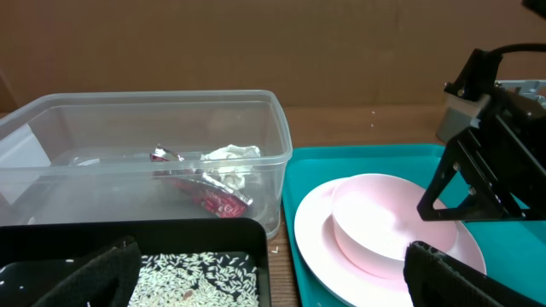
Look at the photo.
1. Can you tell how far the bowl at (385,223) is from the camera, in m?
Its depth is about 0.32 meters.
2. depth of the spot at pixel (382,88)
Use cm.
Approximately 62 centimeters.
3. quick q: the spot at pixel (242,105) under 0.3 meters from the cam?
No
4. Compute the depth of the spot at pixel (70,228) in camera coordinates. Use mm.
The camera is 257 millimeters from the spot at pixel (70,228).
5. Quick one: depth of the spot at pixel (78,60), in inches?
It's roughly 21 inches from the lens.
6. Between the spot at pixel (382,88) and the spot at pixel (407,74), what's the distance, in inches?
roughly 2 inches
